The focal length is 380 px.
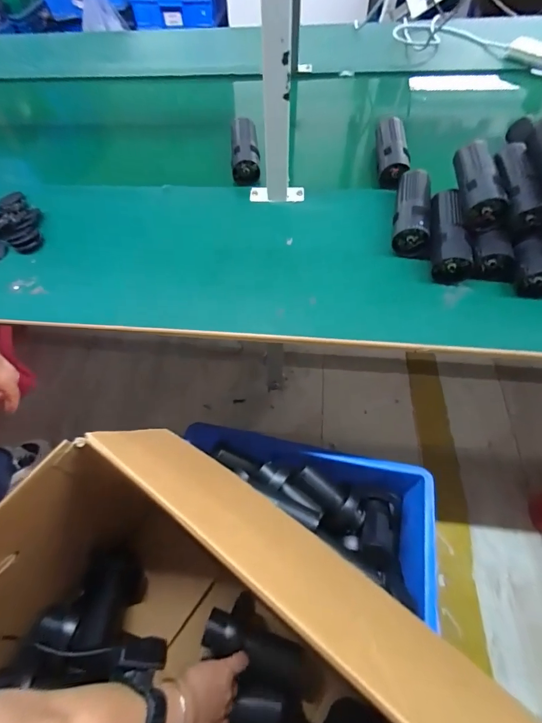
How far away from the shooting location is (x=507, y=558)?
1.087m

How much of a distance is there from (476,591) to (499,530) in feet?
0.613

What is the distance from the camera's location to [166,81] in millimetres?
976

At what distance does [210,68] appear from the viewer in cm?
98.3

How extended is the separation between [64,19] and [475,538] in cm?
276.8

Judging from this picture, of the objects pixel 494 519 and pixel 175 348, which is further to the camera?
pixel 175 348

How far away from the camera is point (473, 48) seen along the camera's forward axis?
1.040 m

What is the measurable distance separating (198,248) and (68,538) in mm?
516

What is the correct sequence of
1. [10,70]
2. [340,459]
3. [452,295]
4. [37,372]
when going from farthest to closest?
[37,372] > [10,70] > [340,459] > [452,295]

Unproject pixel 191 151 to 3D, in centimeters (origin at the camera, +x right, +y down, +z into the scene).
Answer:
(-21.8, -57.3, 98.3)

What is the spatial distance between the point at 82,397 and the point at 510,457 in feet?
4.595

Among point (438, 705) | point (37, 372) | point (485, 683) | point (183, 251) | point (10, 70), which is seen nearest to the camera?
point (438, 705)

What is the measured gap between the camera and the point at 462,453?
4.040ft

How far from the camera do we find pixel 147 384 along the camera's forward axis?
133.6 cm

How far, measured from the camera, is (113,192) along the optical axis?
72.3 cm

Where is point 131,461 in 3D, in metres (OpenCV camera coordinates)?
(-0.170, 0.120, 0.449)

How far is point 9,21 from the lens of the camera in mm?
1801

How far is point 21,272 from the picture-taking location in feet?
2.003

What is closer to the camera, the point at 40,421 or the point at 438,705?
the point at 438,705

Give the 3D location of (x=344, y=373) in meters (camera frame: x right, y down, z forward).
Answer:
(0.255, 0.038, 1.345)

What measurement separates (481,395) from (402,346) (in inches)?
37.61

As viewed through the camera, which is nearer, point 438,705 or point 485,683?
point 438,705

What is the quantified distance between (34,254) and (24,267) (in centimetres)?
3.7
